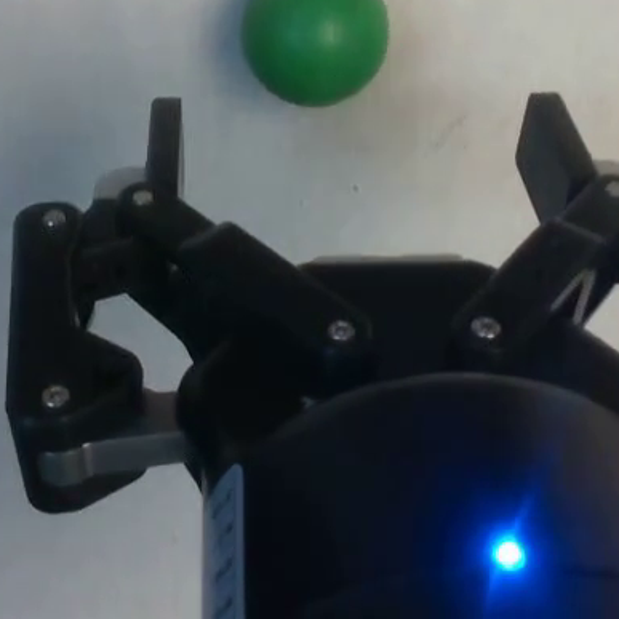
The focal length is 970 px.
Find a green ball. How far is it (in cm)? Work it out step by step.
Pixel: (317, 29)
Edges: (242, 29), (387, 29)
Size in pixels = 387 - 242 = 145 px
Actual size ~ 4.2 cm
Distance from the camera = focal length * actual size / size in pixels = 970 * 4.2 / 145 = 28.1 cm
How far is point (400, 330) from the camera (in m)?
0.143
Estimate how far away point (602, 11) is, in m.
0.310
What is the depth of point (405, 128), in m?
0.334
